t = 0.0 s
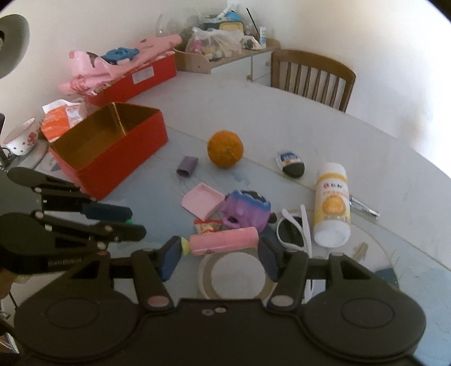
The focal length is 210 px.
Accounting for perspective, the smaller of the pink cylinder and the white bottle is the pink cylinder.
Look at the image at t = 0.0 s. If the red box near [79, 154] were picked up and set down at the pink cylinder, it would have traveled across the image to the right.
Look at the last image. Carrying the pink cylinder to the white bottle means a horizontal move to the right in the frame.
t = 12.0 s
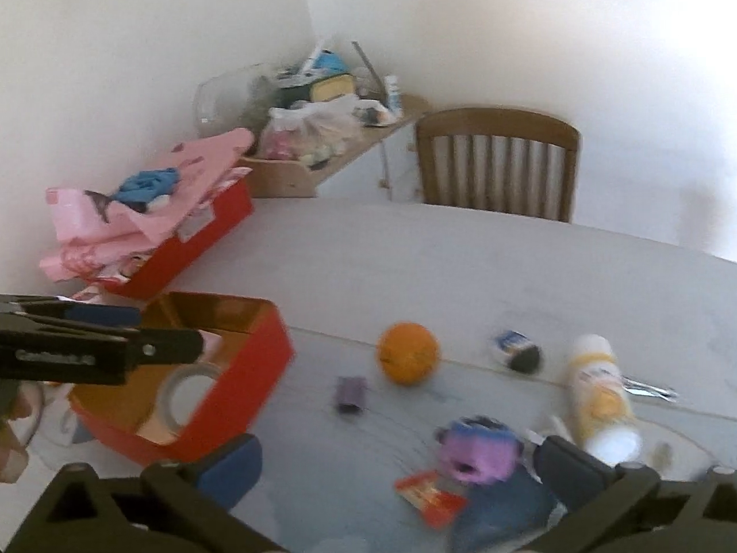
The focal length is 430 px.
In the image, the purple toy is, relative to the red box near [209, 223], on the right.
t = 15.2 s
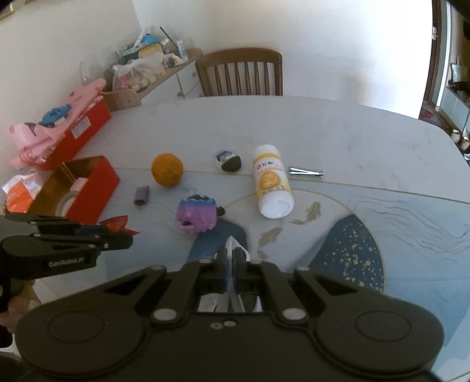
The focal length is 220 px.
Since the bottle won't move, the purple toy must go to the right in the image to meet it.
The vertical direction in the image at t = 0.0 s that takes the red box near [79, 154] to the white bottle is down.
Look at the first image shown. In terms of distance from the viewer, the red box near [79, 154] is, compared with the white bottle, farther.
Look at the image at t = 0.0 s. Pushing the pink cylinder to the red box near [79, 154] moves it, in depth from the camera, farther
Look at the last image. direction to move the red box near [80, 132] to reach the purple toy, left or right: right
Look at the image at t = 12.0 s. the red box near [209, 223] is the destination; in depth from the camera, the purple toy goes farther
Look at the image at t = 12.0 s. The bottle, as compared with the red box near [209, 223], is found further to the right in the image.
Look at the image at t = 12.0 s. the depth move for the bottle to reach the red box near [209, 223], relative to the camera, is farther
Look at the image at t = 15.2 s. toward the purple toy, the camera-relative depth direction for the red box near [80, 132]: closer
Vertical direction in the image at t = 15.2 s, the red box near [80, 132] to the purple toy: down.
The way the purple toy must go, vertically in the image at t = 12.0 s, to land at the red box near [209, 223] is up.
